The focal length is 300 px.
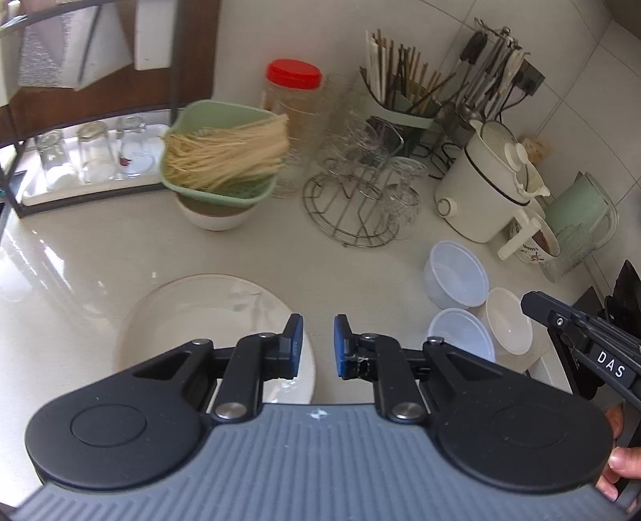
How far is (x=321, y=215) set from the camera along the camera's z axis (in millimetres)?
461

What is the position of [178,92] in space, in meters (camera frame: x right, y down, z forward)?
(-0.170, -0.191, 0.293)

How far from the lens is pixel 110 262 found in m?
0.32

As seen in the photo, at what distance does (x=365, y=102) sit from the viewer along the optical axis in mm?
486

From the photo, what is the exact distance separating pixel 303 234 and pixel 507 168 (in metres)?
0.36

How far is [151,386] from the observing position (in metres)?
0.06

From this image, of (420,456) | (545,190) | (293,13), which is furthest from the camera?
(545,190)

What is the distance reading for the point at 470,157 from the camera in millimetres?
487

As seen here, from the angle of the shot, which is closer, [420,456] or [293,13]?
[420,456]

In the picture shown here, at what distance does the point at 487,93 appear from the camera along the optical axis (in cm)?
51.0

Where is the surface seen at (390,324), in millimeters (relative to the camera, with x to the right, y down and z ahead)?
(95, 97, 394)

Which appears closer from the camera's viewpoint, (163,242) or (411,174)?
(163,242)

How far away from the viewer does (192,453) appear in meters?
0.04

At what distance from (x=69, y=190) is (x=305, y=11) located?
47.3 centimetres

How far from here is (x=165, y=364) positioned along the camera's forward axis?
7.9 centimetres

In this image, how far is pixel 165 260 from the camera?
0.35 metres

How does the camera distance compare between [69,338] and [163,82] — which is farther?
[163,82]

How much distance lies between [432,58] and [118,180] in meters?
0.65

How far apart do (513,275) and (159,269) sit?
65.5cm

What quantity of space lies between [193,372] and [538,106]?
1150 millimetres

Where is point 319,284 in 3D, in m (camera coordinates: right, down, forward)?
(-0.002, 0.042, 0.397)

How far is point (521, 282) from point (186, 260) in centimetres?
64.3

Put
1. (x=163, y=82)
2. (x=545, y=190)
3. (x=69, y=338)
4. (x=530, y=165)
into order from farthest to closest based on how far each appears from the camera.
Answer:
(x=530, y=165)
(x=545, y=190)
(x=163, y=82)
(x=69, y=338)
